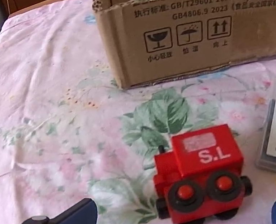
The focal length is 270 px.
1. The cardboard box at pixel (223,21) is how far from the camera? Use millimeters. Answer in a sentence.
The camera sees the cardboard box at pixel (223,21) at a depth of 190 mm.
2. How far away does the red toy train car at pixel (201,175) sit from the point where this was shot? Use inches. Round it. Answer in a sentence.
From the viewpoint of this photo, the red toy train car at pixel (201,175) is 5 in away.
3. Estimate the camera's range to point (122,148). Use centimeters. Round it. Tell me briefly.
The camera sees point (122,148) at a depth of 19 cm.
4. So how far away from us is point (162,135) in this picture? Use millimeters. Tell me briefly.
The range from the camera to point (162,135) is 191 mm.
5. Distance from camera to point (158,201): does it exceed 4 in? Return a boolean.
True
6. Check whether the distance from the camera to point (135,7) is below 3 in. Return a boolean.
False
